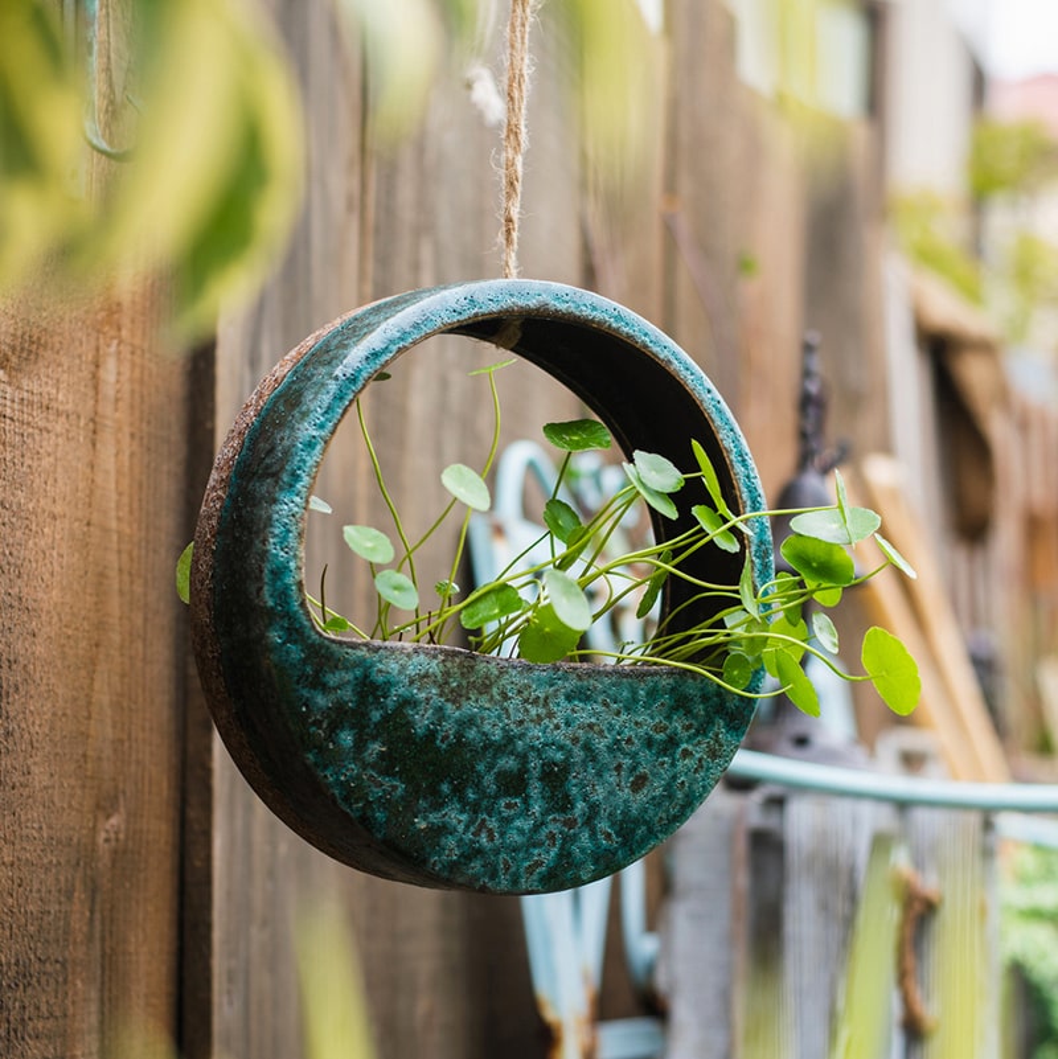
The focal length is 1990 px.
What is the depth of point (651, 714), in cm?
67.6
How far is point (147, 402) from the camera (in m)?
0.816
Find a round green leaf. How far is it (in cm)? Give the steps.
Location: (892, 670)
Edges: (872, 627), (910, 711)
Apparent size = sqrt((910 - 872)^2 + (711 - 627)^2) = 92 px
Actual size ≈ 3.1 cm
Distance from the camera = focal length * actual size / apparent size = 1990 * 3.1 / 92 = 67.1 cm
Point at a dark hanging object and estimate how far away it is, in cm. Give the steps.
Location: (456, 709)
Edges: (446, 291), (472, 889)
Apparent size = sqrt((472 - 446)^2 + (889 - 291)^2) = 599 px
Actual size ≈ 19.0 cm
Distance from the camera = focal length * actual size / apparent size = 1990 * 19.0 / 599 = 63.1 cm
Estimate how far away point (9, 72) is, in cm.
50.0
